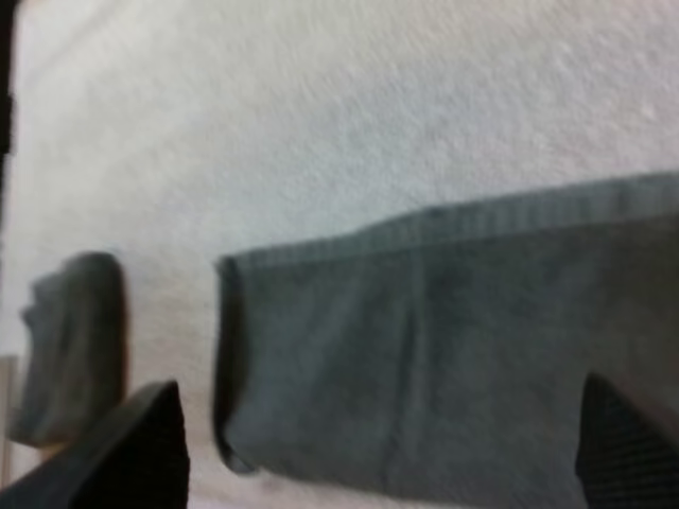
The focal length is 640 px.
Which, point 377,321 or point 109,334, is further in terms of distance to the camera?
point 109,334

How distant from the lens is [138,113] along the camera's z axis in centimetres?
52.2

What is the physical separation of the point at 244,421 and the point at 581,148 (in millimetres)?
246

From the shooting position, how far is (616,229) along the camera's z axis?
24.9cm

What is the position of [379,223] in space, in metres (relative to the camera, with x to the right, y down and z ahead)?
(0.016, -0.021, 0.327)

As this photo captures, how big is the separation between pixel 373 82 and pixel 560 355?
165 millimetres

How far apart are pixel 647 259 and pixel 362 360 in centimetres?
14.5

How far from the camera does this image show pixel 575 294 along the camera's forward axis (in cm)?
25.9

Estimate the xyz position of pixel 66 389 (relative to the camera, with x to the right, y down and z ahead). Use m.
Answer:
(-0.219, 0.098, 0.509)

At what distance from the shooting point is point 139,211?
51.1cm

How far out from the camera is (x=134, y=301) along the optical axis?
51.2 cm

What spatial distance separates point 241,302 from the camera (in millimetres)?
395

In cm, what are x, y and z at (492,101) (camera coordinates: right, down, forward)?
(6.4, -7.2, 28.6)

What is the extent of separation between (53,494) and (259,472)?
13.26 inches

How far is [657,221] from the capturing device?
241 millimetres

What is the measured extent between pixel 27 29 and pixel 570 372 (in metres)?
0.709

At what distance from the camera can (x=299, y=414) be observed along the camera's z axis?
1.176ft

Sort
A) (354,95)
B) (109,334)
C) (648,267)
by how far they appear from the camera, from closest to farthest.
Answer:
(648,267) < (354,95) < (109,334)

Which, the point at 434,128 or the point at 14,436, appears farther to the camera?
the point at 14,436

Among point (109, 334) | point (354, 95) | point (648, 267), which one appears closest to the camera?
point (648, 267)

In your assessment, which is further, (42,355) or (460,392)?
(42,355)

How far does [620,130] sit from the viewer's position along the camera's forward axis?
0.250 meters

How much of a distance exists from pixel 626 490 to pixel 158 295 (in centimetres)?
43.0
